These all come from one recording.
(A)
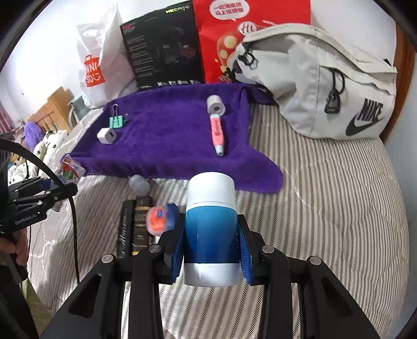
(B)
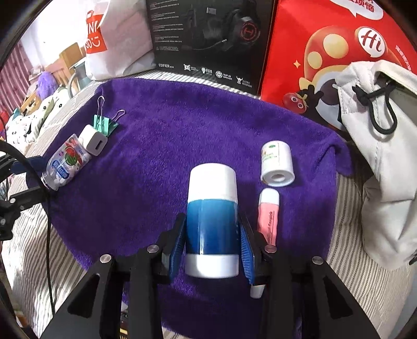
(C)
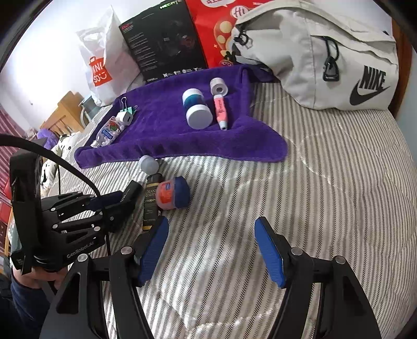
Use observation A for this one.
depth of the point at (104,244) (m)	0.160
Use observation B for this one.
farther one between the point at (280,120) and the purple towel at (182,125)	purple towel at (182,125)
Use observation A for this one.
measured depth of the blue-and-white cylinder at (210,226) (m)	0.090
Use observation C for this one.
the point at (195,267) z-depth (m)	0.138
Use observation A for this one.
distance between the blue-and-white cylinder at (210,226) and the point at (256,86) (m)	0.273
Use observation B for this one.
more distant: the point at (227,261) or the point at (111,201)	point at (111,201)
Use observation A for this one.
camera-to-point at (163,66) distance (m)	0.324
